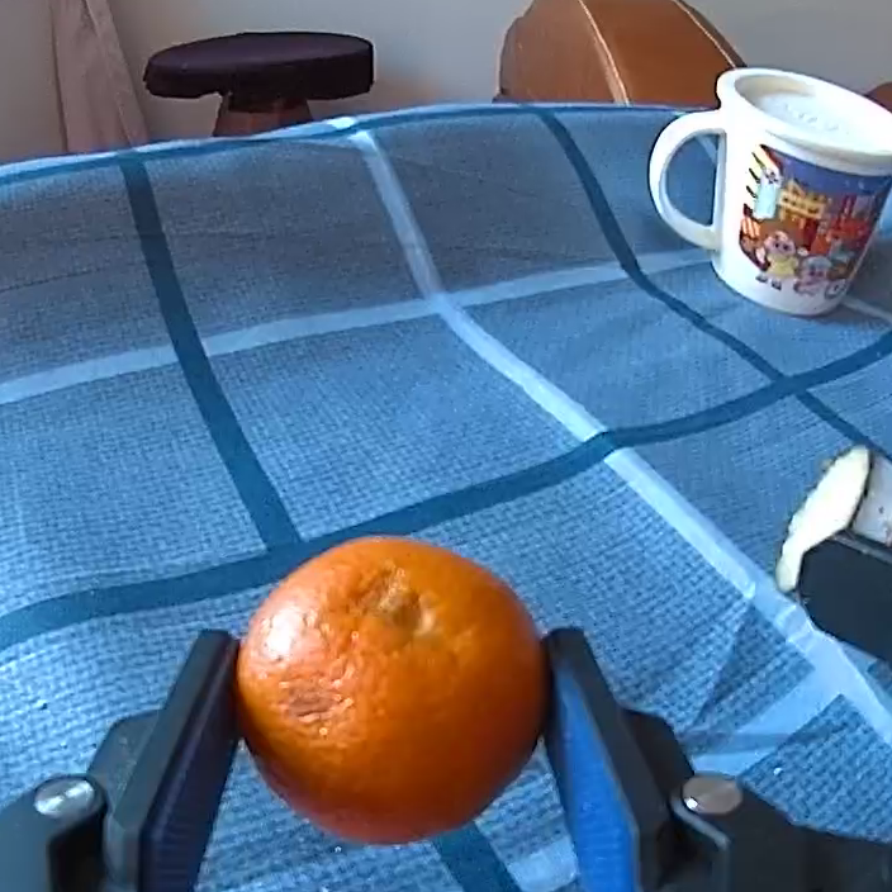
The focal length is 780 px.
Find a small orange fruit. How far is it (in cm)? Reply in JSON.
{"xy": [393, 668], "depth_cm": 9.7}
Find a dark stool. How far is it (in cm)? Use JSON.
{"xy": [266, 79], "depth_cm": 171.1}
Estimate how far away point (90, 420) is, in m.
0.243
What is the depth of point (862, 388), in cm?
28.2
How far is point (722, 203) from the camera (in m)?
0.330
